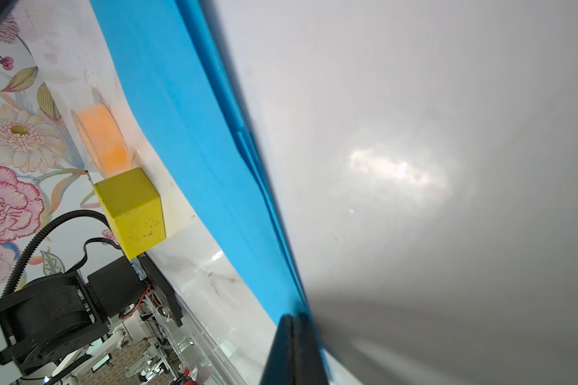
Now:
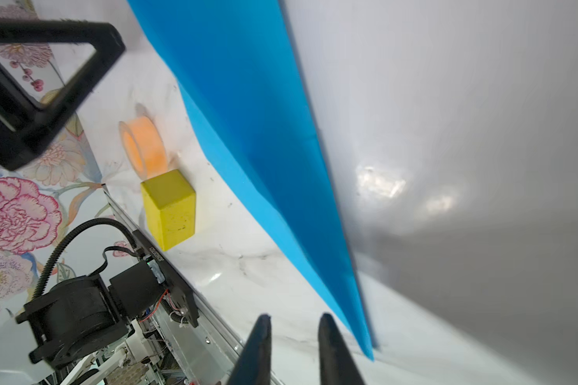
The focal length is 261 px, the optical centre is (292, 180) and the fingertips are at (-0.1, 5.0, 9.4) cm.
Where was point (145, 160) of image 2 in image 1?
[101, 156]
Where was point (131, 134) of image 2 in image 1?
[83, 126]
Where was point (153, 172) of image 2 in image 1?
[114, 170]
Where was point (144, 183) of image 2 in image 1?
[100, 184]
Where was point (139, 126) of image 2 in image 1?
[92, 116]
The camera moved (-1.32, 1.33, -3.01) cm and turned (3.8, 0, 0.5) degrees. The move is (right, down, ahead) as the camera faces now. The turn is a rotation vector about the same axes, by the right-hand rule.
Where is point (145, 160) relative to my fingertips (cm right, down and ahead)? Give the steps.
In image 1: (101, 156)
Lens distortion: small
Without the rotation = (101, 156) rotated by (-3.8, 0, -0.5) degrees = (102, 175)
Shift in x = 102 − 145 = -43 px
Pixels from centre = 102 − 292 = -190 px
Depth = (focal length × move right − pixels from centre × move ahead) ÷ shift = (261 × (-1.32) − (-190) × (-3.01)) ÷ (-43) = (-344.52 − 571.9) ÷ (-43) = -916.42 ÷ (-43) = 21.3 cm
Right of the camera = (x − centre x) × depth ÷ focal length = (145 − 292) × 21.3 ÷ 261 = -12.0 cm
Down from the camera = (y − centre y) × depth ÷ focal length = (160 − 180) × 21.3 ÷ 261 = -1.6 cm
Offset = (right, down, depth) − fingertips = (-12.0, -1.6, 21.3) − (-0.1, 5.0, 9.4) = (-11.9, -6.6, 11.9) cm
Between the fingers? no
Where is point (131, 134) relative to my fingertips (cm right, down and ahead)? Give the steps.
In image 1: (83, 126)
Lens distortion: small
Without the rotation = (83, 126) rotated by (-3.8, 0, -0.5) degrees = (85, 146)
Shift in x = 85 − 131 = -46 px
Pixels from centre = 85 − 292 = -207 px
Depth = (focal length × move right − pixels from centre × move ahead) ÷ shift = (261 × (-1.32) − (-207) × (-3.01)) ÷ (-46) = (-344.52 − 623.07) ÷ (-46) = -967.59 ÷ (-46) = 21.0 cm
Right of the camera ≈ -13.0 cm
Down from the camera ≈ -3.4 cm
Offset = (right, down, depth) − fingertips = (-13.0, -3.4, 21.0) − (-0.1, 5.0, 9.4) = (-12.9, -8.4, 11.6) cm
Between the fingers? no
